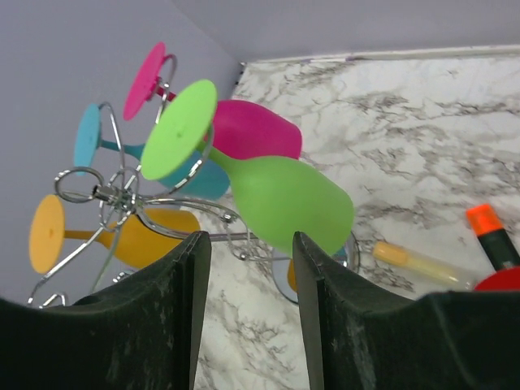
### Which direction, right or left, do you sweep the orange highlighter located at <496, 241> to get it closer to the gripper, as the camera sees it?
Left.

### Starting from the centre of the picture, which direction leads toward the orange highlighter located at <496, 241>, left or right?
Right.

